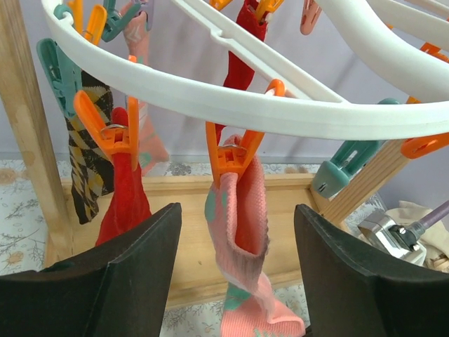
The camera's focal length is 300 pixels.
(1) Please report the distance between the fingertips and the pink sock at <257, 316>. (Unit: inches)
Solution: Around 7.7 inches, I'd say.
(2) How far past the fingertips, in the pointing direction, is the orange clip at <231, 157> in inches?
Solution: Close to 1.4 inches.
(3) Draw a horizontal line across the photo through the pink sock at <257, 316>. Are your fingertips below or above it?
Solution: In the photo, the fingertips are above the pink sock at <257, 316>.
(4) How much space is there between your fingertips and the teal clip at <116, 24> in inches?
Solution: About 10.1 inches from the teal clip at <116, 24>.
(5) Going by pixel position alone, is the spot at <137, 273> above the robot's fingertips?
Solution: No.
